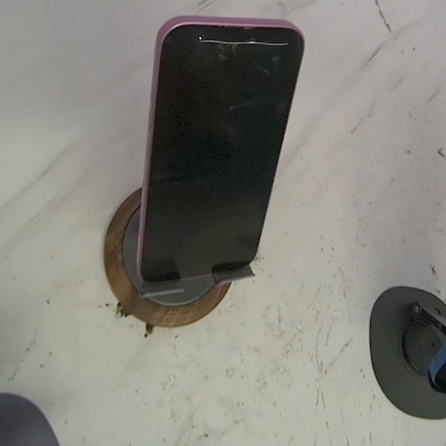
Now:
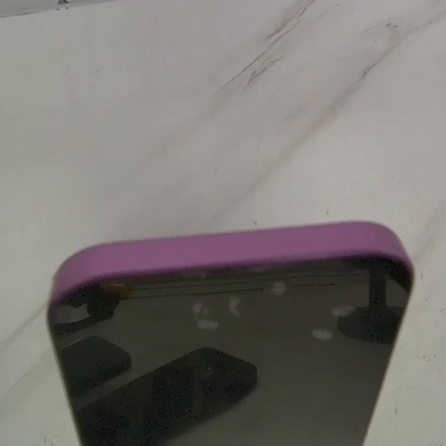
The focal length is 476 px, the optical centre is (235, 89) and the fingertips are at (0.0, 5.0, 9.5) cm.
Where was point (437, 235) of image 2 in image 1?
[310, 134]
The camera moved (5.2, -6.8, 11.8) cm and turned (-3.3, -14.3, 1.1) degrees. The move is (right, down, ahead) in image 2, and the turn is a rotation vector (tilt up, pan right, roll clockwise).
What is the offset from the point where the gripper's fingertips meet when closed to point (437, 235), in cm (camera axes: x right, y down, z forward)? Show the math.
Match in image 1: (310, 134)
Lens distortion: small
Corrected for the turn = (310, 134) rotated by (3.3, 14.3, -1.1) degrees = (440, 106)
Shift in y = 106 - 235 = -129 px
Pixels from centre = 106 - 89 = 17 px
Depth = (focal length * move down - pixels from centre * move ahead) / shift = (476 * (-6.8) - 17 * 11.8) / (-129) = (-3236.8 - 200.6) / (-129) = -3437.4 / (-129) = 26.6 cm
Right of the camera ≈ 11.3 cm
Down from the camera ≈ 7.7 cm
From the fingertips = (right, down, depth) - fingertips = (11.3, 7.7, 26.6) - (0.0, 5.0, 9.5) = (11.3, 2.7, 17.1) cm
Between the fingers? no
